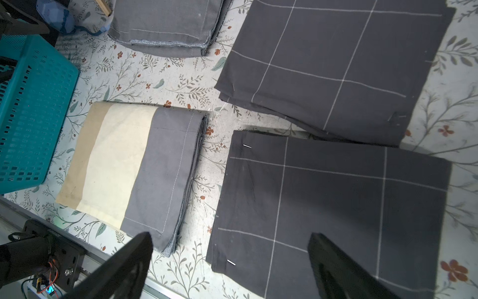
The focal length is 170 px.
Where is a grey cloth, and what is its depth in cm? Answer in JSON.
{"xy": [327, 64], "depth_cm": 21.6}
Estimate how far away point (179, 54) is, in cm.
31.0
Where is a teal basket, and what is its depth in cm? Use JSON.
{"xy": [35, 95], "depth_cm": 35.1}
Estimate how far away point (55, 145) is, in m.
0.40
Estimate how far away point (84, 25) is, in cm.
46.4
